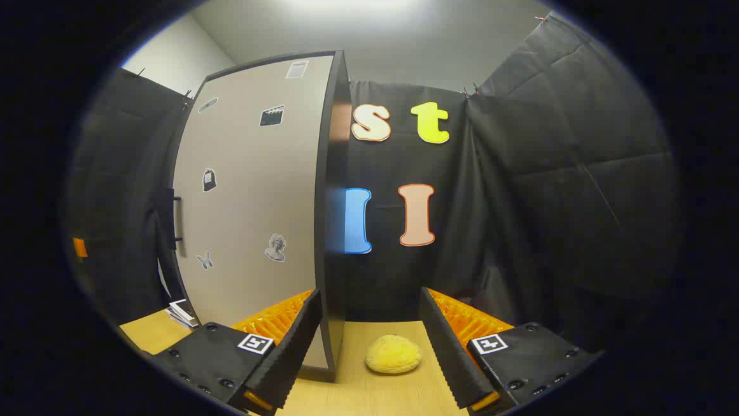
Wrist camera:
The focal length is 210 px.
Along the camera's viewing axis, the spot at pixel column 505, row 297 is 22.1 inches out.
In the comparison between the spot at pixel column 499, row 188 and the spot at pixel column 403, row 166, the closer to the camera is the spot at pixel column 499, row 188.
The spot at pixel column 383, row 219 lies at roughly 39.8 inches from the camera.
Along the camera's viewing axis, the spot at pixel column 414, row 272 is 40.0 inches out.
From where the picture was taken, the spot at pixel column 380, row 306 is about 39.7 inches away.
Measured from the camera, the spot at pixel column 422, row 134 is 39.1 inches away.
